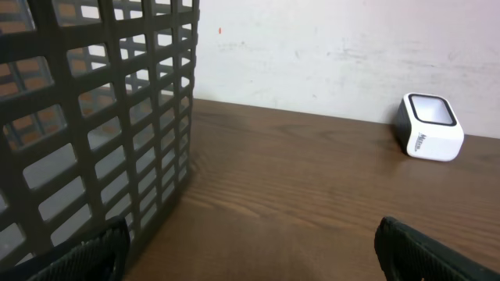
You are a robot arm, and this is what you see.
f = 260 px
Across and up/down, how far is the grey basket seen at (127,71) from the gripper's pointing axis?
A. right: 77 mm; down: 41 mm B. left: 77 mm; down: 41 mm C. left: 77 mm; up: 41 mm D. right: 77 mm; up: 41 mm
C.

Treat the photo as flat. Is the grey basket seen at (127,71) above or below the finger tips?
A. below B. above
B.

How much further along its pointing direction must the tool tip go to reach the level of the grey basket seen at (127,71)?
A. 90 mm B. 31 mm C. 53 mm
A.

